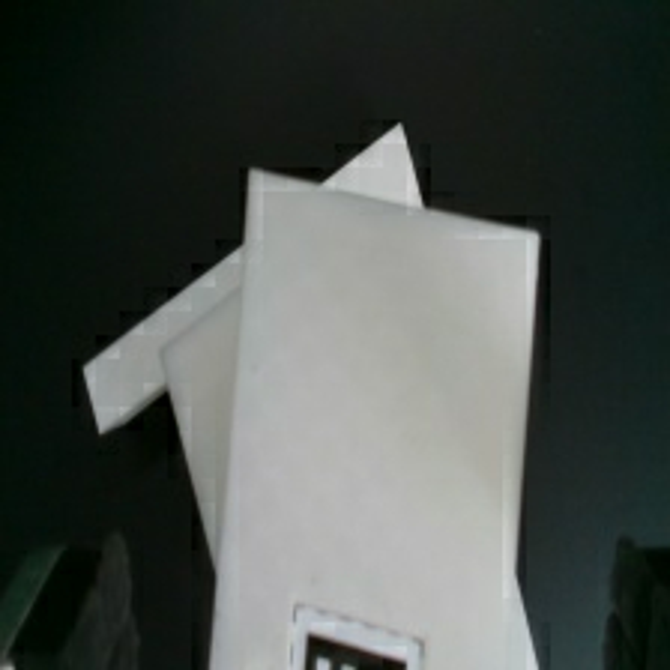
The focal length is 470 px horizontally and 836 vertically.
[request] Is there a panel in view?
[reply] Yep
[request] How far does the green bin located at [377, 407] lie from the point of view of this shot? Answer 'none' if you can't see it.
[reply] none
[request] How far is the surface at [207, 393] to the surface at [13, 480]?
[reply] Roughly 19 cm
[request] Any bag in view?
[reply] Nope
